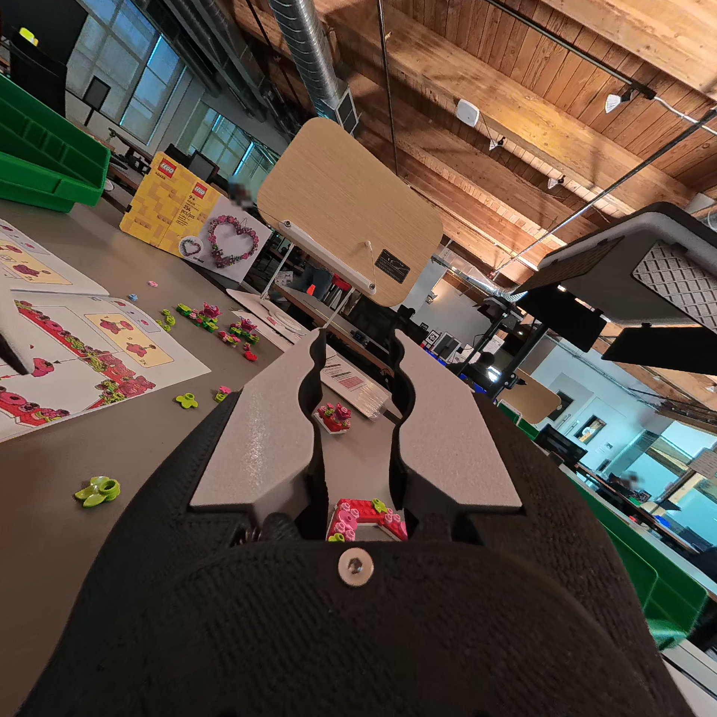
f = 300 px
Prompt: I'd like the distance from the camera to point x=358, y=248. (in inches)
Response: 23.4in

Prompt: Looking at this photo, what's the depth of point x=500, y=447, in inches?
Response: 3.0in

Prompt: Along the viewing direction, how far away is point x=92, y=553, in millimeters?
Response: 121mm

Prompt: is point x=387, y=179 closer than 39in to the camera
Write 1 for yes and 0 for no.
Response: 1

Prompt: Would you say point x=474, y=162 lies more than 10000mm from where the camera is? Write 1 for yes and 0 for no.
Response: 0

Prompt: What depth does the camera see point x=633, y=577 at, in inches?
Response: 10.0in

